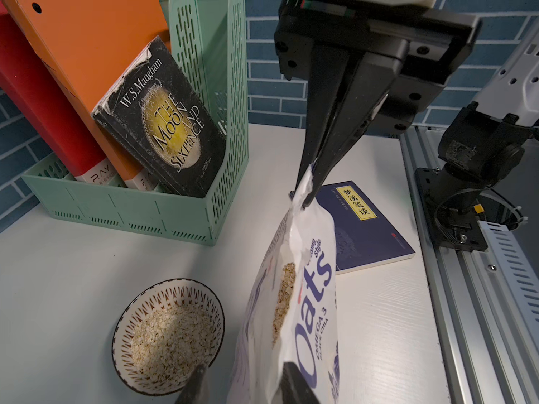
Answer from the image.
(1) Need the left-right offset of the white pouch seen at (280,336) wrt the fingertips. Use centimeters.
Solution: Right by 1.2 cm.
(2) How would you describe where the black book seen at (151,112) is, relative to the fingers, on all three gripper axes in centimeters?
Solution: Left by 12.2 cm, up by 7.4 cm, forward by 28.1 cm.
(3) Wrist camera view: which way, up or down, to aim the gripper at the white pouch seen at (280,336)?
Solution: Up.
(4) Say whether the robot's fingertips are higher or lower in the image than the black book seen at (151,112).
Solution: Lower.
